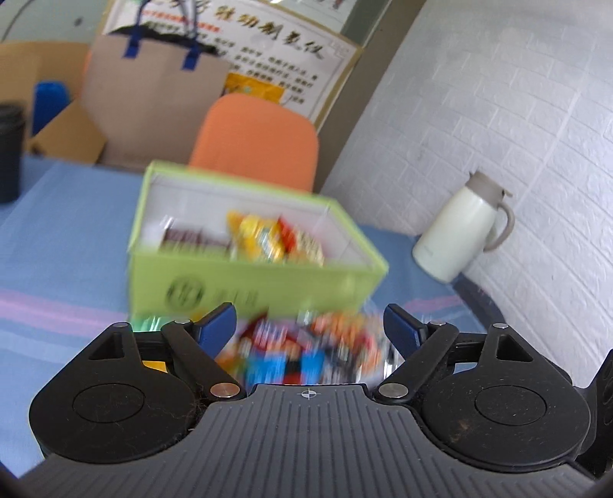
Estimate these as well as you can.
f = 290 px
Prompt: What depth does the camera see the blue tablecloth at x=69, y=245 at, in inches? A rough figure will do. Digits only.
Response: 9

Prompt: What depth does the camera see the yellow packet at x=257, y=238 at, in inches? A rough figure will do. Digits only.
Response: 14

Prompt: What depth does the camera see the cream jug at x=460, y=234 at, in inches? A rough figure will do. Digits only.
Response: 22

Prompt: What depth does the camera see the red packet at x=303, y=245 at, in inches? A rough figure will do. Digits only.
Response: 15

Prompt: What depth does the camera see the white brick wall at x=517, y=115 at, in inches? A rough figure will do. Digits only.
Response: 22

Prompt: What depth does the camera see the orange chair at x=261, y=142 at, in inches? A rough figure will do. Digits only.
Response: 28

